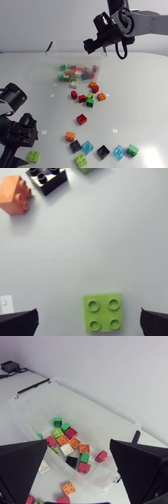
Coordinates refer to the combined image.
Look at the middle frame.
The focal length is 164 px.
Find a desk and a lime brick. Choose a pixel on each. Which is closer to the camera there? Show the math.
Desk: at (154, 240), depth ≈ 15.0 cm
Lime brick: at (103, 313), depth ≈ 12.8 cm
Comparison: 12.8 < 15.0
Answer: lime brick
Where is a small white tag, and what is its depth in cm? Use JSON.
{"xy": [6, 304], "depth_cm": 15.0}
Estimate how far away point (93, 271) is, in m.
0.150
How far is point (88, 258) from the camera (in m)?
0.151
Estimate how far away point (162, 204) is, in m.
0.153
